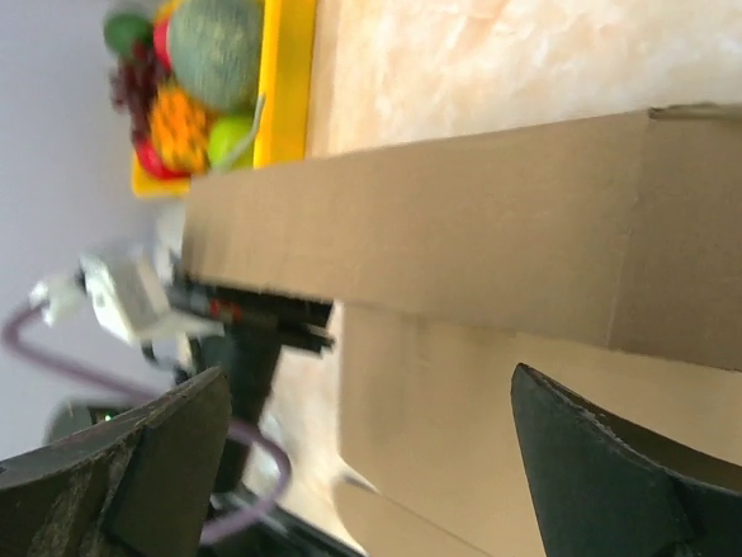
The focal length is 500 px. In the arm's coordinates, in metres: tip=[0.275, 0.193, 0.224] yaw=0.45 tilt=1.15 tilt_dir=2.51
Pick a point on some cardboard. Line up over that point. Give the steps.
Cardboard: pixel (566, 248)
Where the gripper would land: (625, 361)
Error right in the picture ≈ 0.049 m, ignoring height (the point only appears left of the landing spot because of the viewpoint)
Error up in the picture ≈ 0.036 m
Picture right, in the arm's axes = (cos(yaw), sin(yaw)) = (cos(0.45), sin(0.45)) = (0.900, 0.435)
Picture up, in the arm's axes = (-sin(yaw), cos(yaw)) = (-0.435, 0.900)
Move = error right × picture right + error up × picture up = 0.049 × (0.900, 0.435) + 0.036 × (-0.435, 0.900) = (0.028, 0.054) m
Goal = tip + move = (0.275, 0.193) + (0.028, 0.054) = (0.303, 0.247) m
Length of the move = √(0.028² + 0.054²) = 0.061 m
Already lined up (within 0.02 m)? 0.061 ≥ 0.02, so no
